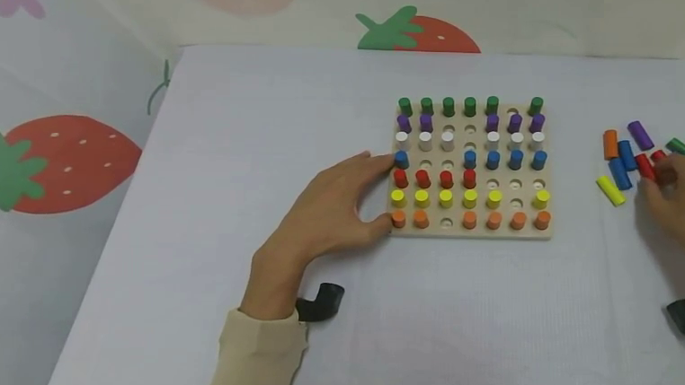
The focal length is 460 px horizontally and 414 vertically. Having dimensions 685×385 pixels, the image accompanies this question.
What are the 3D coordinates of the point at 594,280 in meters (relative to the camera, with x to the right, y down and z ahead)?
(0.272, 0.108, 0.466)

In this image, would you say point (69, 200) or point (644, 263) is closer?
point (644, 263)

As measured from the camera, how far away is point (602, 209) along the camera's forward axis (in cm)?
48.5

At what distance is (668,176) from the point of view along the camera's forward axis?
0.45 m

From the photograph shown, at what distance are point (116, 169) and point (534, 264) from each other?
63.5 cm

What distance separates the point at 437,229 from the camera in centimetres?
51.8

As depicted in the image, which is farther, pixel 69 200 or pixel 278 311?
pixel 69 200

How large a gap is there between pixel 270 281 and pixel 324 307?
7.7 cm

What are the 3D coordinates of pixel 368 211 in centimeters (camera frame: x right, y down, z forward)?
(3.1, 2.5, 54.3)

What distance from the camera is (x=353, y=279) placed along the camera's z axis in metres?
0.53

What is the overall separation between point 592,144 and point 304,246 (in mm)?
356

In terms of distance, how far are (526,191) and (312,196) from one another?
0.791 feet

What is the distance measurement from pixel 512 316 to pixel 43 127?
63.0 cm

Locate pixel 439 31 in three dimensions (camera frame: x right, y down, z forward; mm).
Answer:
(124, -234, 579)

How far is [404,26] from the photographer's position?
581 millimetres

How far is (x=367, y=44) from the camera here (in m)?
0.63

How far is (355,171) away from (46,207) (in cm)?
46.8

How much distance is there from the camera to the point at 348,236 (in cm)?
47.1

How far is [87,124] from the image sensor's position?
27.85 inches

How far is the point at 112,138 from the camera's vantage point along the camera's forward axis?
2.448 ft
